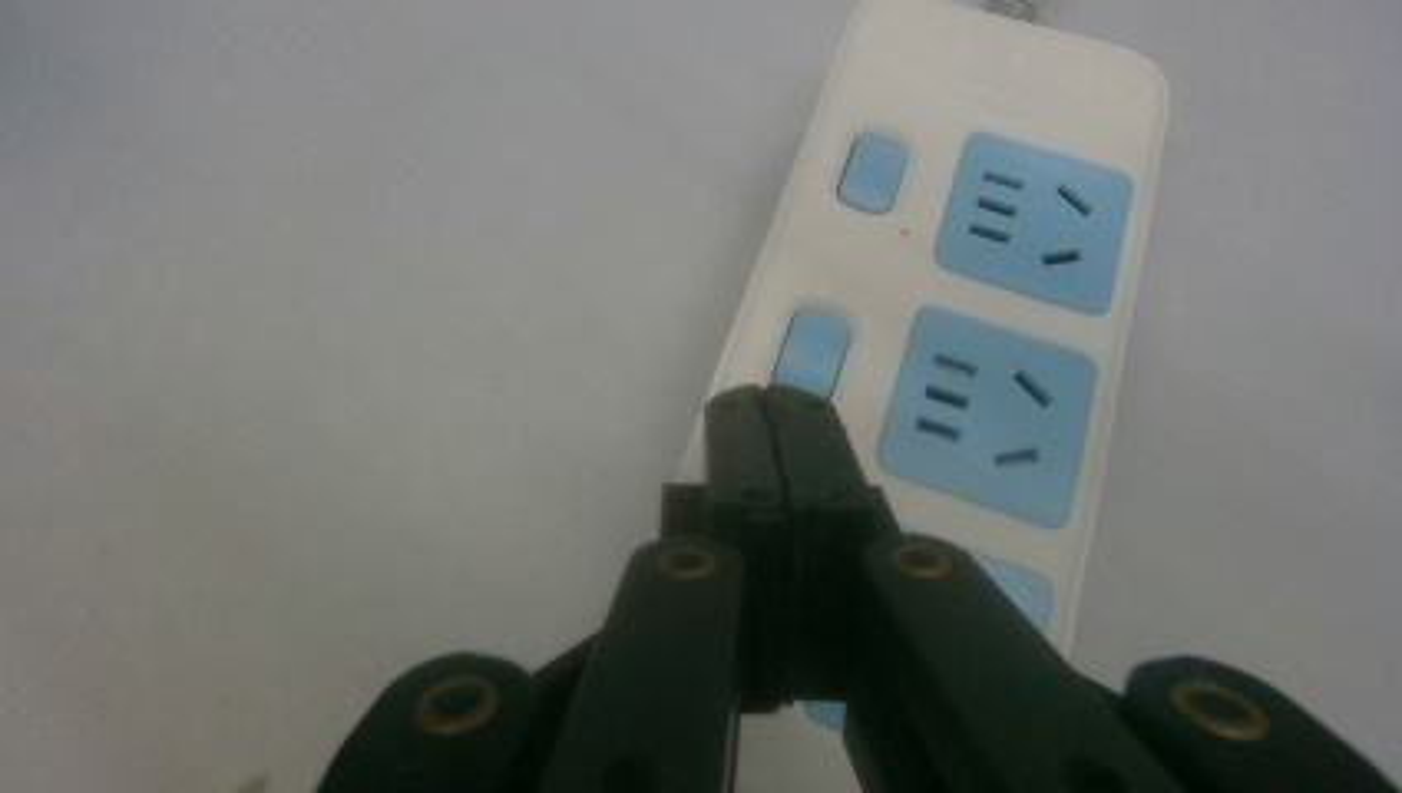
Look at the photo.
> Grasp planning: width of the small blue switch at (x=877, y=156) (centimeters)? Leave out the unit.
1.1
